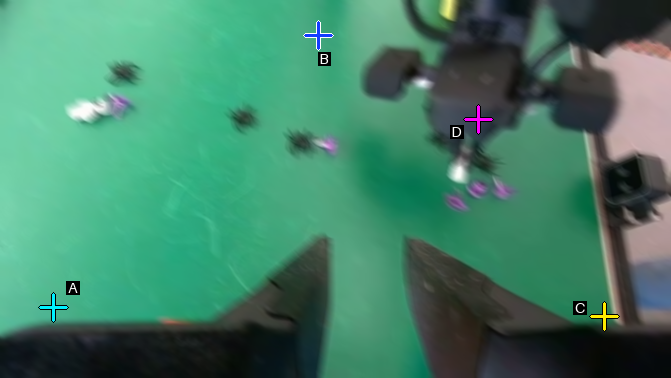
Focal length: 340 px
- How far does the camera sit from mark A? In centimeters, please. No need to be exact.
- Approx. 29 cm
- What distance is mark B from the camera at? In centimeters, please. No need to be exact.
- Approx. 41 cm
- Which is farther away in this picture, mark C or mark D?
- Mark C
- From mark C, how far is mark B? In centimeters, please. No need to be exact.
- Approx. 43 cm
